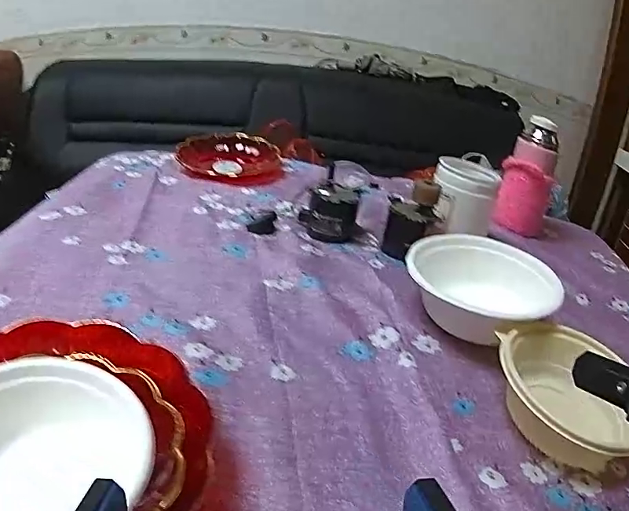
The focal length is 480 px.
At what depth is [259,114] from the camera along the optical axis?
154.3 cm

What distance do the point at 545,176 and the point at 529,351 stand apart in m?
0.390

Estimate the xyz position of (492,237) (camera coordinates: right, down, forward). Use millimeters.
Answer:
(259, -35, 674)

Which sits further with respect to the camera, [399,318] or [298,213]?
[298,213]

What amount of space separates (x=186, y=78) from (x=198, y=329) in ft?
4.471

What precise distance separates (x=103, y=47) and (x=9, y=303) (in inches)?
64.41

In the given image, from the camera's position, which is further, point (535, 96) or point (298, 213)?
point (535, 96)

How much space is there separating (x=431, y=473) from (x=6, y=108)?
6.191 ft

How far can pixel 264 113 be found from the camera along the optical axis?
5.061 feet

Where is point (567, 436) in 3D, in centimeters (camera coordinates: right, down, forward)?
(17.1, 10.9, 27.3)

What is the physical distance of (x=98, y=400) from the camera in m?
0.236

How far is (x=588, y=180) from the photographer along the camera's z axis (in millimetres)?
1645

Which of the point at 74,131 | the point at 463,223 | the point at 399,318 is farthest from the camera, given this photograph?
the point at 74,131

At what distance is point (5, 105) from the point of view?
4.949 ft

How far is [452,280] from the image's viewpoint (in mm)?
483

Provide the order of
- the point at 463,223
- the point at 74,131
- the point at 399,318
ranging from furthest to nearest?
the point at 74,131 → the point at 463,223 → the point at 399,318

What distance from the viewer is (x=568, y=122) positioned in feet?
5.968

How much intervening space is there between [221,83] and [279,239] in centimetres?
116.1

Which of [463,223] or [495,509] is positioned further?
[463,223]

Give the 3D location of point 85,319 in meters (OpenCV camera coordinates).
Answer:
(-0.189, 0.048, 0.368)

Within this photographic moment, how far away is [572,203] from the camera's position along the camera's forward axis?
170.0cm

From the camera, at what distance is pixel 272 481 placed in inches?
10.23
